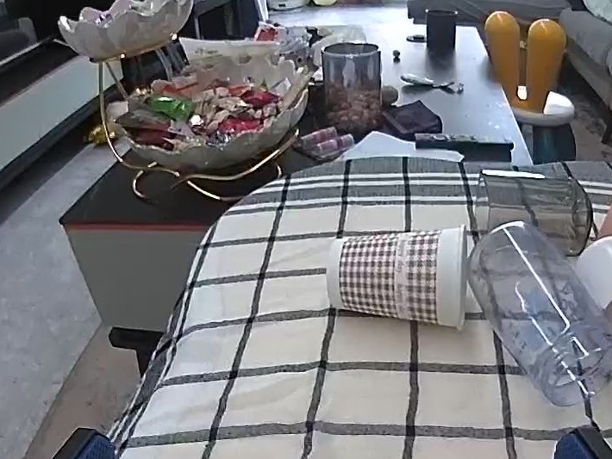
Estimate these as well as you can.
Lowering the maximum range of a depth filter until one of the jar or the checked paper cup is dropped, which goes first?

the jar

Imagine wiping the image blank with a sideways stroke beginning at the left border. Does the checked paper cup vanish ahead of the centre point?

no

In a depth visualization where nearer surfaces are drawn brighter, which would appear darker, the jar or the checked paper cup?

the jar

